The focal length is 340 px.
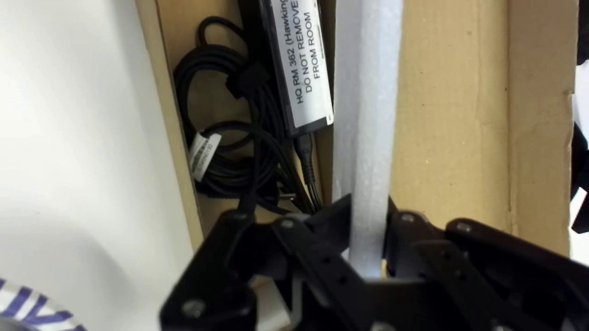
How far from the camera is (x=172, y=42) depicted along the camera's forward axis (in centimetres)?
21.4

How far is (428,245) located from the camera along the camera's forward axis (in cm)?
10.3

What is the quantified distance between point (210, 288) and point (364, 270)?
0.136ft

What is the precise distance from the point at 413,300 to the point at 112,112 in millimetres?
189

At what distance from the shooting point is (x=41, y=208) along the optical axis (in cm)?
18.2

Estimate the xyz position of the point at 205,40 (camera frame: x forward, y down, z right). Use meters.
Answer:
(0.221, -0.083, -0.060)

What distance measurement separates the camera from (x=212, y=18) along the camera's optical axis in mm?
222

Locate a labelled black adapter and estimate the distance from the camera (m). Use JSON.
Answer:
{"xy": [299, 69], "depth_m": 0.214}

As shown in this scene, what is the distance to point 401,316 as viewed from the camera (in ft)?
0.250

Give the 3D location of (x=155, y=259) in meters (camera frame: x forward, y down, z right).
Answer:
(0.219, 0.060, -0.092)

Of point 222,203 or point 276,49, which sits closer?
point 276,49

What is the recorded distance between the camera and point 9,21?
168 mm

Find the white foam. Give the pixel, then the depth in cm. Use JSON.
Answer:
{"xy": [379, 105], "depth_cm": 11.3}

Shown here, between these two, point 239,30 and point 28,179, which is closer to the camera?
point 28,179

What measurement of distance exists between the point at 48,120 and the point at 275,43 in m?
0.132

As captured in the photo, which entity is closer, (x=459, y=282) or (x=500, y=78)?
(x=459, y=282)

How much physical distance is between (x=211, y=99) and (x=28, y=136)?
4.02 inches

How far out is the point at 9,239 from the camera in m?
0.176

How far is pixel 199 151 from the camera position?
0.208 m
